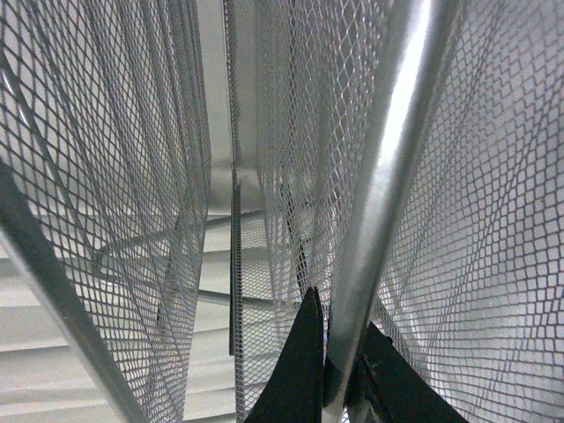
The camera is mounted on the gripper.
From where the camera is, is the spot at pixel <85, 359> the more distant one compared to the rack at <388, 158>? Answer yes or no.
yes
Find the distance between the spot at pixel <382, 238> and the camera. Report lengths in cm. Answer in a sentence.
The spot at pixel <382, 238> lies at roughly 6.3 centimeters from the camera.
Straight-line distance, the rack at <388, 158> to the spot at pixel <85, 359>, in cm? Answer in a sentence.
Taking depth into account, the rack at <388, 158> and the spot at pixel <85, 359> are 9.8 centimeters apart.
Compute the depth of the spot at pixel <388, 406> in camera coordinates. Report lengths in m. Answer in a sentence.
The z-distance from the camera to the spot at pixel <388, 406> is 0.060 meters.
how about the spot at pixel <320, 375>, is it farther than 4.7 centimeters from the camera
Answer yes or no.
yes
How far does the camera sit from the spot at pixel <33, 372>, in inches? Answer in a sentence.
From the lens, the spot at pixel <33, 372> is about 22.9 inches away.
